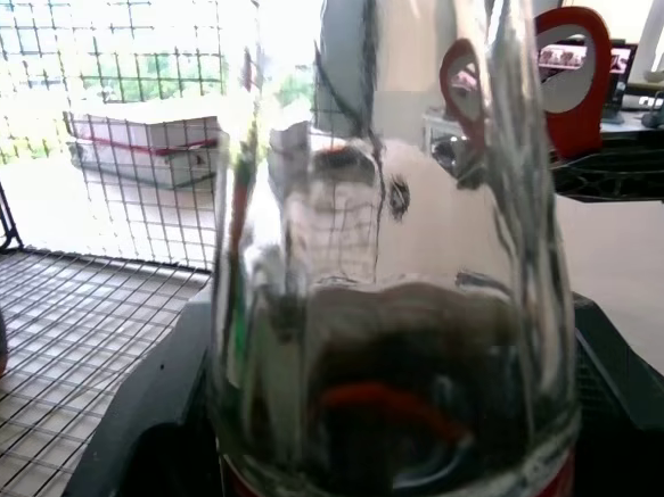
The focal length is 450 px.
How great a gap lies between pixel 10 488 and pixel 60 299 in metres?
0.139

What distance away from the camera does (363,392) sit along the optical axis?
0.205 feet

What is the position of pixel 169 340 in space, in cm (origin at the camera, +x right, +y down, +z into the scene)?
(-2.6, 1.5, 7.1)

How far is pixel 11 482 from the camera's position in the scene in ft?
0.549

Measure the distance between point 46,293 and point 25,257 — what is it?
65 mm

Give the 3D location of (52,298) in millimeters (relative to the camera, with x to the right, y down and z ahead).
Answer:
(-175, 32, 281)

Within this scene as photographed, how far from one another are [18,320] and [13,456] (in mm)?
107

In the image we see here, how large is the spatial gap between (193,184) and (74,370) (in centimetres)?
27.6

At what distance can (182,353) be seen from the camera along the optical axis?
0.067 metres

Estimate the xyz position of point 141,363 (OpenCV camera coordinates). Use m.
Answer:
(-0.029, 0.018, 0.069)

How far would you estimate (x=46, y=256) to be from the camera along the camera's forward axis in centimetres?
33.4

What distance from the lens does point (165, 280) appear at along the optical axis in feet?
1.014

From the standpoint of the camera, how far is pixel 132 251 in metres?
0.344

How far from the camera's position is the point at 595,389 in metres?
0.062

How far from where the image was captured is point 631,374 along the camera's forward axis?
0.205 ft

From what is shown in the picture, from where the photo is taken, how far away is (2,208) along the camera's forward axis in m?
0.368

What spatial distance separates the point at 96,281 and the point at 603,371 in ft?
1.026
